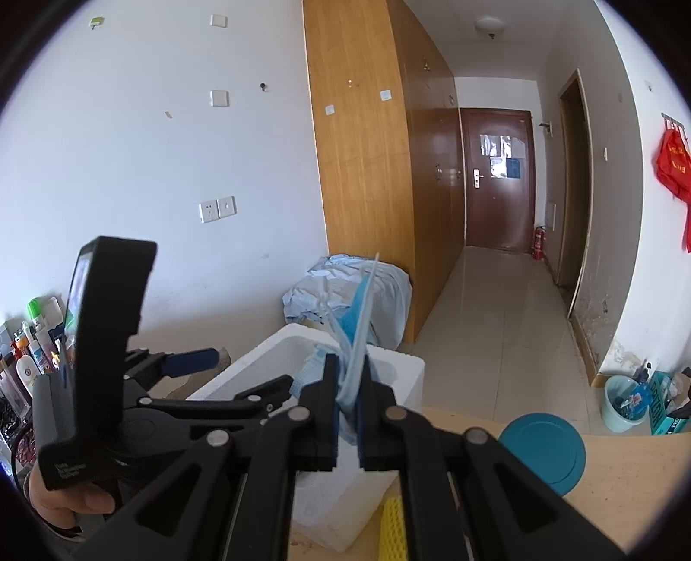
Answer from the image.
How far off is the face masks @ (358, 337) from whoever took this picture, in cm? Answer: 11.0 cm from the camera.
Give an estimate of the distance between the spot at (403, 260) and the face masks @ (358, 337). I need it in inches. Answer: It's about 56.1 in.
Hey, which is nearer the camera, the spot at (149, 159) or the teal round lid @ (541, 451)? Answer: That's the teal round lid @ (541, 451).
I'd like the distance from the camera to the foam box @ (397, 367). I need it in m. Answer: 0.227 m or so.
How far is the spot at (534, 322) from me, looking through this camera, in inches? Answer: Roughly 65.2 in from the viewpoint.
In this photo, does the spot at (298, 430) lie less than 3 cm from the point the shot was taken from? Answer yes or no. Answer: No
